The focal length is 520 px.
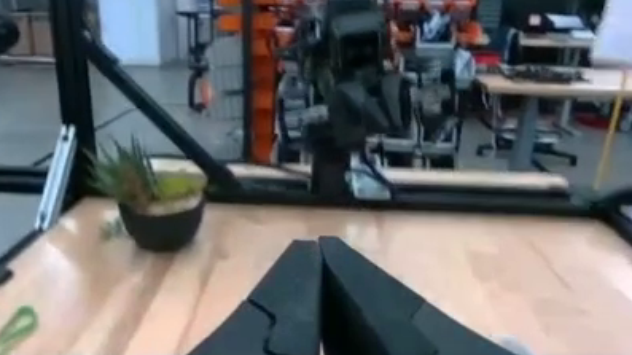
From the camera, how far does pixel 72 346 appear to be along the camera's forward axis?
0.419 metres

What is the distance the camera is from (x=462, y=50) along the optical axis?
7.129ft

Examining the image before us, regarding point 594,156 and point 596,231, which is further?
point 594,156

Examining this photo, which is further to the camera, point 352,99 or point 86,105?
point 86,105

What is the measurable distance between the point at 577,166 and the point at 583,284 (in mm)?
3143

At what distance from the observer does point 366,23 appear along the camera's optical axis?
0.504 m

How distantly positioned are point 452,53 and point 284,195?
1.627m

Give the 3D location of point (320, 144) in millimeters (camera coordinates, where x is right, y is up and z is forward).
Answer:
(4, 46, 706)

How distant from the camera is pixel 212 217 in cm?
67.7

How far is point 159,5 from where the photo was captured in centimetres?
466.1

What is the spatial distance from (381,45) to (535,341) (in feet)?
0.996

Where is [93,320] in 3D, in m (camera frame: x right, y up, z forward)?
(-0.204, -0.131, 0.453)

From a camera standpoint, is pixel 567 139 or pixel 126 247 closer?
pixel 126 247

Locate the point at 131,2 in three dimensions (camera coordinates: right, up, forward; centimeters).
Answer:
(-173.7, 164.4, 463.3)

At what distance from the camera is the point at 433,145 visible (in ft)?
7.543

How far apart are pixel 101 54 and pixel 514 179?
2.068ft

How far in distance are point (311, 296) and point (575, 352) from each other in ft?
1.501

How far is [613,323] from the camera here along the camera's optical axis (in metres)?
0.497

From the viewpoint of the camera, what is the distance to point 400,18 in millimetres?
2141

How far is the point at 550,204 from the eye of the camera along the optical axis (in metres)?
0.725

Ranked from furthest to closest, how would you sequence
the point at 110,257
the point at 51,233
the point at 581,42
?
the point at 581,42
the point at 51,233
the point at 110,257

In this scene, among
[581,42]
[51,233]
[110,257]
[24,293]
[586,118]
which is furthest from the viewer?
[586,118]

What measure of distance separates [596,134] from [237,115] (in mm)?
2667
